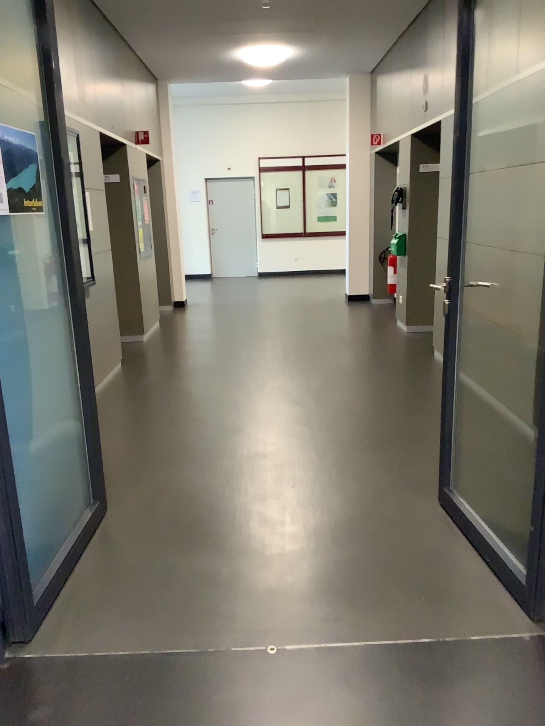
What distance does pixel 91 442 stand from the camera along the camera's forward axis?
2.81 metres

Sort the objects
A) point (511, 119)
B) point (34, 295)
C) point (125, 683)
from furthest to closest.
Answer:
point (511, 119) → point (34, 295) → point (125, 683)

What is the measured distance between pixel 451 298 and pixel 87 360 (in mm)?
1652

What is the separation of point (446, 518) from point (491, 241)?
2122mm

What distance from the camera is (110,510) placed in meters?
2.94

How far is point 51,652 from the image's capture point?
78.8 inches

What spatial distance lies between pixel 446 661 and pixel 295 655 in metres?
0.47

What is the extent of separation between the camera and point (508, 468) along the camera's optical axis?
10.8 feet

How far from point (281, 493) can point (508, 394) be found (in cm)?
190

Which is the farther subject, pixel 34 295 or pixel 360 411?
pixel 360 411

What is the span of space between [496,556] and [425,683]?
0.66 meters

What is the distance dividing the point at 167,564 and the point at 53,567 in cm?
44

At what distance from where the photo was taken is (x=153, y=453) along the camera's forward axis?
11.8 ft

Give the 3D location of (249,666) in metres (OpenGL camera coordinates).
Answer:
(-0.08, -0.96, -1.90)

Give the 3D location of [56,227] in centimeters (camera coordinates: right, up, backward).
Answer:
(-90, 56, -251)

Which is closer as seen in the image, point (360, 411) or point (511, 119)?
point (511, 119)

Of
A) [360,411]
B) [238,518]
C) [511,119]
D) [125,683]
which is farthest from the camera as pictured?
[360,411]

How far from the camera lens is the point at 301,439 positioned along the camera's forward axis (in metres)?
3.75

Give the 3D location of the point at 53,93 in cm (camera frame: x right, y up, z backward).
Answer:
(-87, 106, -241)

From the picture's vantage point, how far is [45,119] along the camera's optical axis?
2.40 m

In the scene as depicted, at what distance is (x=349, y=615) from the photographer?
2135 mm

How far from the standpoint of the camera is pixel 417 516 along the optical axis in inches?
110
